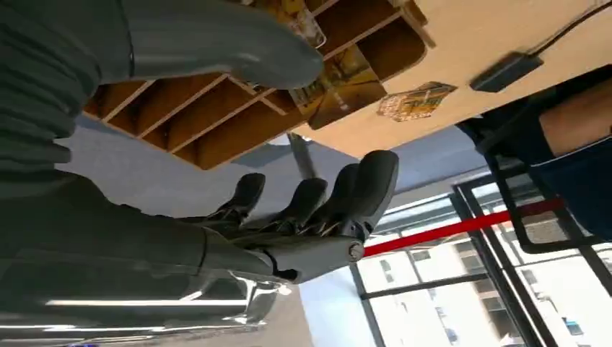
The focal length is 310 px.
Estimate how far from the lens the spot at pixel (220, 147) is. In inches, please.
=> 11.0 inches.
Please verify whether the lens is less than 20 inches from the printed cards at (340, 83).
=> Yes.
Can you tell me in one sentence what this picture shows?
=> A dark robotic hand reaches toward a wooden divided tray and some printed cards on a light tabletop, with large windows in the background.
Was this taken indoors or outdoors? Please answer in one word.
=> Indoors
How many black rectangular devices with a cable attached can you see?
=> There is one.
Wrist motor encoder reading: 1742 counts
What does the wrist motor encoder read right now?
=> 1742 counts
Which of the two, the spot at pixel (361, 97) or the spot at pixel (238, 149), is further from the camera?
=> The spot at pixel (238, 149).
